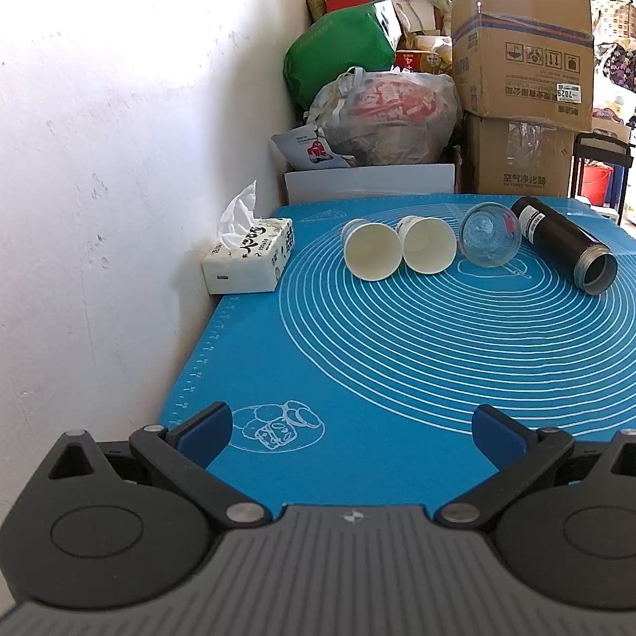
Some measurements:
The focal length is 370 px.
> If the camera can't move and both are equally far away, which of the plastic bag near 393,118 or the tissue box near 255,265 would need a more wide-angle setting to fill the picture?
the plastic bag
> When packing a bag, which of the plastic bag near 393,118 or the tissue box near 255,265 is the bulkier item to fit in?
the plastic bag
